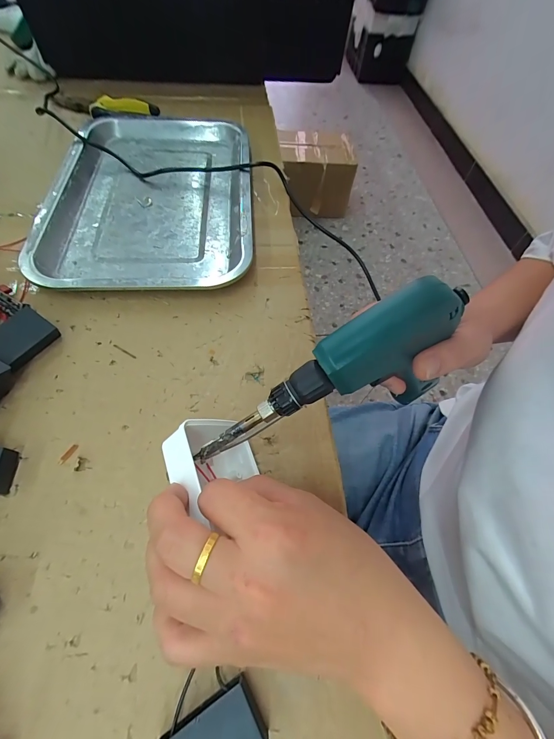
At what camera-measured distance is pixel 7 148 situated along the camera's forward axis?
419mm

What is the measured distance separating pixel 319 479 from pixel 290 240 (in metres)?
0.253

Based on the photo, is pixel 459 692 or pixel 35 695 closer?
pixel 459 692

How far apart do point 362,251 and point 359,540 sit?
5.459 ft

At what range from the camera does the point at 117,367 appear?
0.262m

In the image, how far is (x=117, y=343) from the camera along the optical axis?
27.2 cm

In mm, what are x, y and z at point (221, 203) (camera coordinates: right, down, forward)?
(-66, -196, 377)

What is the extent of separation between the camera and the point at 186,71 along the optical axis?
0.615 meters

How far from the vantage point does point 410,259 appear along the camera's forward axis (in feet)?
5.249

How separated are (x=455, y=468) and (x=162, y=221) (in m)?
0.387

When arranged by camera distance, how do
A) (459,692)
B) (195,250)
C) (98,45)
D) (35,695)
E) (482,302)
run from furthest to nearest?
(98,45)
(195,250)
(482,302)
(35,695)
(459,692)

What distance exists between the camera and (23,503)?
209 mm

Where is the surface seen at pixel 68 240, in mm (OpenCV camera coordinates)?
(-215, -133, 328)

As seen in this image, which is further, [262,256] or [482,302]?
[262,256]

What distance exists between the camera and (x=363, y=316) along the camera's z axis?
17.6cm

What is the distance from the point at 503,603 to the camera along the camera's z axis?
0.188 meters

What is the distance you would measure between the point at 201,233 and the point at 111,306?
0.126 m

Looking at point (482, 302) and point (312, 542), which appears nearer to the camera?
point (312, 542)

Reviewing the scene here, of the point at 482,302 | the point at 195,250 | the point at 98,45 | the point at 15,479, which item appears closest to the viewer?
the point at 15,479

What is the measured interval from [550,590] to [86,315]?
366mm

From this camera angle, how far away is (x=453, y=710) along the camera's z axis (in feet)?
0.427

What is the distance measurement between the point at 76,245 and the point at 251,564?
34.8 cm

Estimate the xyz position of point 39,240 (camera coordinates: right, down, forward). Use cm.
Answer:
(-22.8, -12.4, 30.4)
